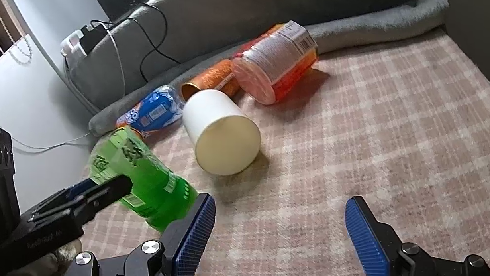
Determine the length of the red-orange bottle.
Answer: 4.6 inches
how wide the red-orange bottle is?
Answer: 2.9 inches
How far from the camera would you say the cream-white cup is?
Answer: 9.8 inches
